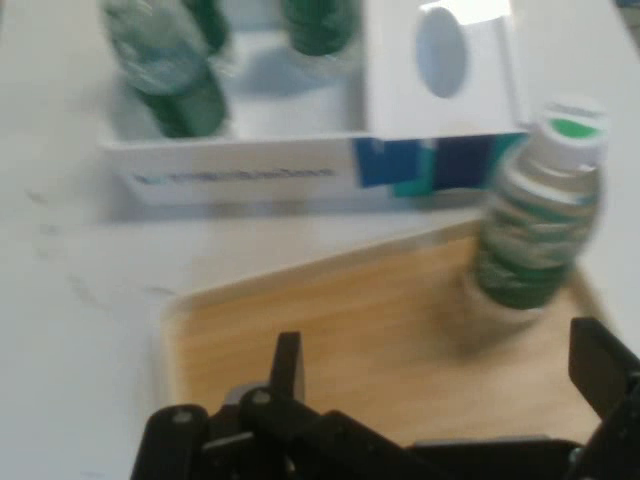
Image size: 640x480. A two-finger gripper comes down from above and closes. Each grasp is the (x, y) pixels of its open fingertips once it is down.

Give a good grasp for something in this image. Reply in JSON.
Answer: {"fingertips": [[489, 172], [622, 167]]}

